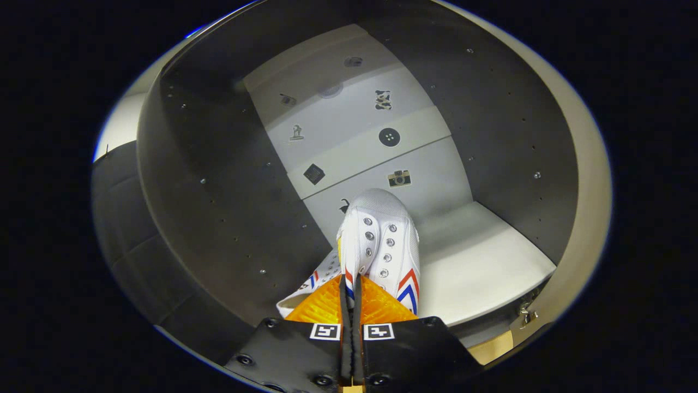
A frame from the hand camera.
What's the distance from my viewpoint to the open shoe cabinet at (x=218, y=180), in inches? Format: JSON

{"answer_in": 7.9}

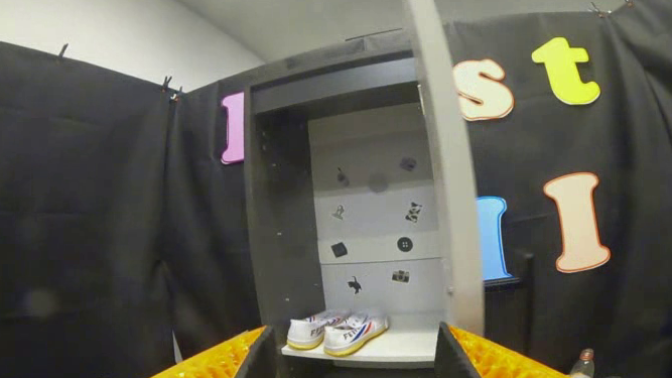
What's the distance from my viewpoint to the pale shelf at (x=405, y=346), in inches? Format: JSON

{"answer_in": 22.0}

